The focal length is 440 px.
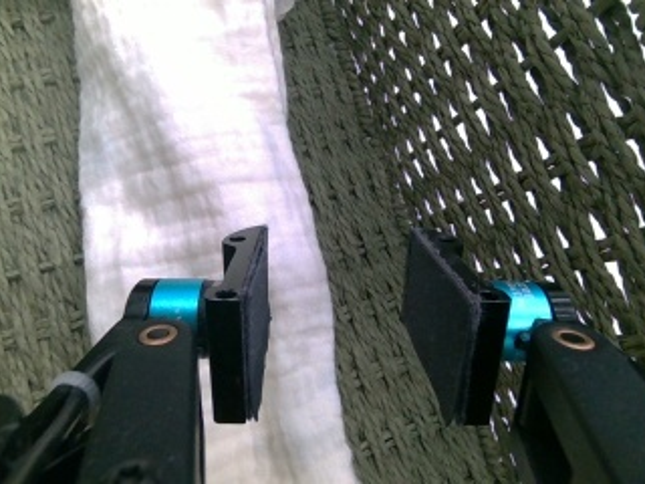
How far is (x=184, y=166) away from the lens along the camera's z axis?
140 mm

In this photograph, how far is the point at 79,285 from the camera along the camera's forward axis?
0.148 meters

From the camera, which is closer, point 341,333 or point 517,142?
point 517,142

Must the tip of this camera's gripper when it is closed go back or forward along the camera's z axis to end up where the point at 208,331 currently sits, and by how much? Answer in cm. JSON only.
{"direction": "back", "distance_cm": 3.8}

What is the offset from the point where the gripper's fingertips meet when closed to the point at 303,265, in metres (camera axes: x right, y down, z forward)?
(-0.009, 0.000, 0.034)

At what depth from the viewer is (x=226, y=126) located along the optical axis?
14.5 cm

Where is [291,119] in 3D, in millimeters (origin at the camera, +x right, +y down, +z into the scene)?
(-14, -53, 189)

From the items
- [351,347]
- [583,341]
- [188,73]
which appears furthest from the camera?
[351,347]

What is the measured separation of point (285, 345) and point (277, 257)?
0.030 metres

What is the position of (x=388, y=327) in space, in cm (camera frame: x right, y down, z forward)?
(2.6, 3.5, 17.9)

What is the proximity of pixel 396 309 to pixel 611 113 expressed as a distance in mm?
103

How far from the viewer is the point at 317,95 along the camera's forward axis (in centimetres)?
19.7

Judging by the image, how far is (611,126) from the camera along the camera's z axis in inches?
4.15

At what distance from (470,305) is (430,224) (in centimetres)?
10.5

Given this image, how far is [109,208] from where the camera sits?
0.143 metres

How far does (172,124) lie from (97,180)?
0.033m

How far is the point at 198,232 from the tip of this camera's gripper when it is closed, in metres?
0.051

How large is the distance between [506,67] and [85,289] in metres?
0.152

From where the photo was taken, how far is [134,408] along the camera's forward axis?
0.054 metres

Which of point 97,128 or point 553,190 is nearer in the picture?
point 553,190

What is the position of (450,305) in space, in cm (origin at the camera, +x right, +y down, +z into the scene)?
(2.4, 1.2, 8.3)

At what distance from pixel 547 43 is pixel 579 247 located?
2.11 inches

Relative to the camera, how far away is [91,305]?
13.7 cm

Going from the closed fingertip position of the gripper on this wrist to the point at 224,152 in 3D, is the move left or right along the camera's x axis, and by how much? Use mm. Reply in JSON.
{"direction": "left", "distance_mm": 35}

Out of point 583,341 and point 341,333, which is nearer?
point 583,341

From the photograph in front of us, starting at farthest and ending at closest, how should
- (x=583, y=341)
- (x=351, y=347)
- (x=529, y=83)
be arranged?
(x=351, y=347) → (x=529, y=83) → (x=583, y=341)

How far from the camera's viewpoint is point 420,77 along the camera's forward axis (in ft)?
0.528
